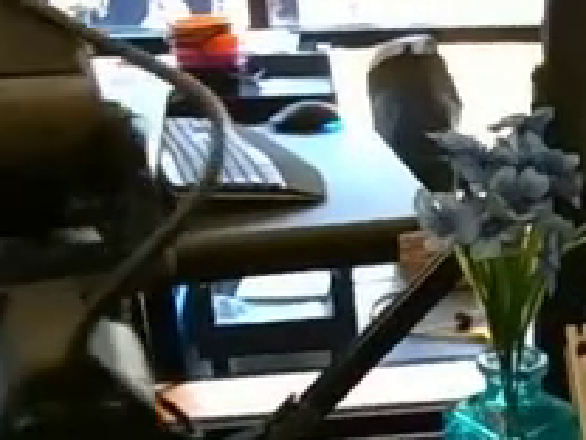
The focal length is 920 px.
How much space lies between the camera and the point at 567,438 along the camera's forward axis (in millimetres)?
561

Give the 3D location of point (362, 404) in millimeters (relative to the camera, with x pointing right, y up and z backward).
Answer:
(56, -149, -732)

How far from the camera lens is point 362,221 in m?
1.066

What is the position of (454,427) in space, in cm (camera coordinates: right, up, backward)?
(10.4, -13.3, -57.2)

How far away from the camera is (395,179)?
1.240m

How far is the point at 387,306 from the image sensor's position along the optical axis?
644 mm

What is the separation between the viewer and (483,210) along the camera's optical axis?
0.452 metres

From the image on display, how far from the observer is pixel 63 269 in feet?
1.113

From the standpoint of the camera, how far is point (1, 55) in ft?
1.181

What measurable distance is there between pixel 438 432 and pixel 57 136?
0.450 meters

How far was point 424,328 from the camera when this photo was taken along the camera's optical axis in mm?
815

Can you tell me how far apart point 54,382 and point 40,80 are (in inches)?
4.45

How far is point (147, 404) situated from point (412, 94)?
9.656ft

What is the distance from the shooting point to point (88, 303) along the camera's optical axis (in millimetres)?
325

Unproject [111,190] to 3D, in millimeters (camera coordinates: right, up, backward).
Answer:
(-63, 9, -354)
